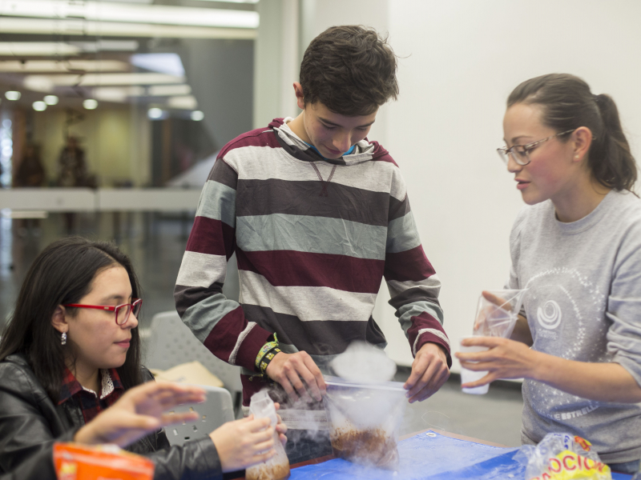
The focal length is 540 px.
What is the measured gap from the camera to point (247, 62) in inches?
176

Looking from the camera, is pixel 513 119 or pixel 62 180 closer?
pixel 513 119

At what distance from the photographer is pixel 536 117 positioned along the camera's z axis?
1.18 meters

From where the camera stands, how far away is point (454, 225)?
3842mm

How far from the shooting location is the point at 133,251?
4.19 meters

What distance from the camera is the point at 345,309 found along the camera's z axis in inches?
52.2

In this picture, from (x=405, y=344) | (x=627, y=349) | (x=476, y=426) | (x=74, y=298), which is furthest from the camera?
(x=405, y=344)

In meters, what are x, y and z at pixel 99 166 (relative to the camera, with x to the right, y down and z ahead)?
(-1.54, -0.51, 3.75)

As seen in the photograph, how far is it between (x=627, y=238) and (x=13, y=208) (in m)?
3.50

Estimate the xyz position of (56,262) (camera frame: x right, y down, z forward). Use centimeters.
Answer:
(-63, 5, 128)

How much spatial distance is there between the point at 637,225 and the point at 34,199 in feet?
11.4

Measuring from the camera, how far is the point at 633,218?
113 centimetres

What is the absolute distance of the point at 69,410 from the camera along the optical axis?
120cm

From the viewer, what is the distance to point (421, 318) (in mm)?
1359

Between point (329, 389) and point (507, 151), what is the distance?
67cm

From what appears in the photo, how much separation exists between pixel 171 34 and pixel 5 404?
3.75 m

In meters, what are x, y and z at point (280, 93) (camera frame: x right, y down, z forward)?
(-0.33, -1.21, 4.41)

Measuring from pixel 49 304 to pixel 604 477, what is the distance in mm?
1247

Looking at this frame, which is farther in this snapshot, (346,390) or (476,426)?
(476,426)

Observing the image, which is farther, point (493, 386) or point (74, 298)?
point (493, 386)

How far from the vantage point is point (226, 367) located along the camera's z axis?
272 cm

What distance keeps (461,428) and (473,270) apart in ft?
3.77

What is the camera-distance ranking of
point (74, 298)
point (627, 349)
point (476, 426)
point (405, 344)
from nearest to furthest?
point (627, 349) < point (74, 298) < point (476, 426) < point (405, 344)
